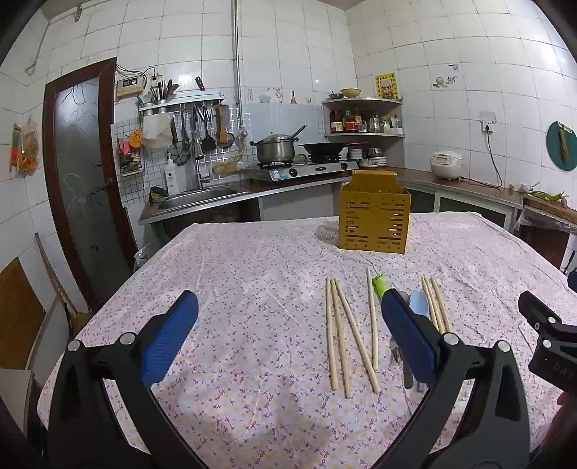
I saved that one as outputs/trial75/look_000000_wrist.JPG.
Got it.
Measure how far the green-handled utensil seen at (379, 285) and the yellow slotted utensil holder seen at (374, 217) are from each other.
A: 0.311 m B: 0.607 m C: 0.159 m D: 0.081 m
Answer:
C
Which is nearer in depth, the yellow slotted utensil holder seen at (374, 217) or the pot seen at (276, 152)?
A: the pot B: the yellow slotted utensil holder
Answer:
B
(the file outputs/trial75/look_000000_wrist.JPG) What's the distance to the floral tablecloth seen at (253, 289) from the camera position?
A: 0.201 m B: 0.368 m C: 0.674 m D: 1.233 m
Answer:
B
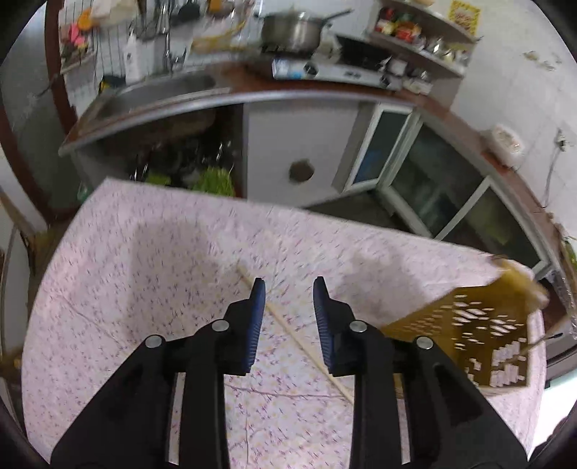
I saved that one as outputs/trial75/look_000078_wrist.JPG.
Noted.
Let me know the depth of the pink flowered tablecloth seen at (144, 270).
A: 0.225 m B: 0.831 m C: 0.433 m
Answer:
A
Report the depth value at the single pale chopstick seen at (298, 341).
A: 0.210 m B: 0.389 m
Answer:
A
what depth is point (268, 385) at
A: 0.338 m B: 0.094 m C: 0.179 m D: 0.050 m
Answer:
C
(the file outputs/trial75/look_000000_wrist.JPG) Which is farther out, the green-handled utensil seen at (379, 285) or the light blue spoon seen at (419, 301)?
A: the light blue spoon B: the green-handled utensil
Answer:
B
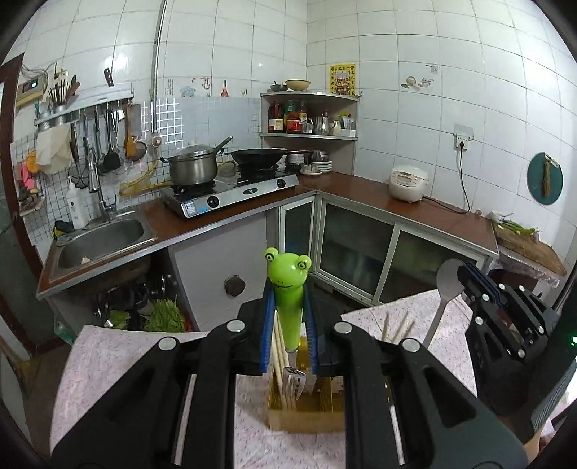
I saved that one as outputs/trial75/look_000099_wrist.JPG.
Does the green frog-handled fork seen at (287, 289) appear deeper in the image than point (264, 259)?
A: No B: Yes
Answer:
A
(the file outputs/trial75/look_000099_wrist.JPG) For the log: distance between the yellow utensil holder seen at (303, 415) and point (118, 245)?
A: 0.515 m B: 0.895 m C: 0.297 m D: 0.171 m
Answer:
B
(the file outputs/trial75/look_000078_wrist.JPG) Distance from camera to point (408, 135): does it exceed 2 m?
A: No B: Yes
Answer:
A
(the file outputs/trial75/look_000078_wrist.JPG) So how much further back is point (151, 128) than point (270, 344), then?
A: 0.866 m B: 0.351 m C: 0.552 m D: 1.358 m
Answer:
B
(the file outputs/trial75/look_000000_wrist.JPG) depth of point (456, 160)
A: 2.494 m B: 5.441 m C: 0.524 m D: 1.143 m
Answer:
D
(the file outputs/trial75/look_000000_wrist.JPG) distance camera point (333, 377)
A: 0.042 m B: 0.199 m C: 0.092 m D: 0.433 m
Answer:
B
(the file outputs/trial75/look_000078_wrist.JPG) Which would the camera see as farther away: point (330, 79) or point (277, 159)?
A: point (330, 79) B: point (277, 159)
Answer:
B
